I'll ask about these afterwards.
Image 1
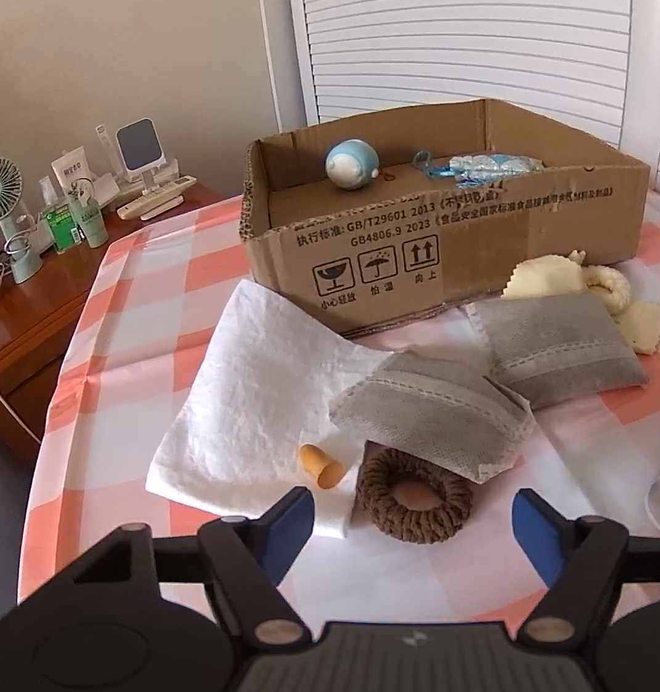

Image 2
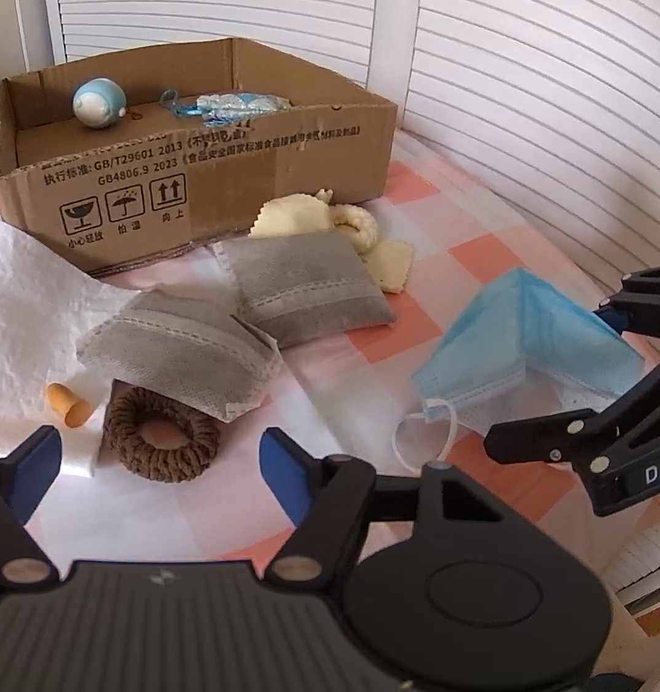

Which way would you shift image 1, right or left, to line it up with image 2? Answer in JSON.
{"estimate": "left"}

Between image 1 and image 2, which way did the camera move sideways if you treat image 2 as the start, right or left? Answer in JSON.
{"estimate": "left"}

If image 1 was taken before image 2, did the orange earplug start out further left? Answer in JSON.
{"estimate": "no"}

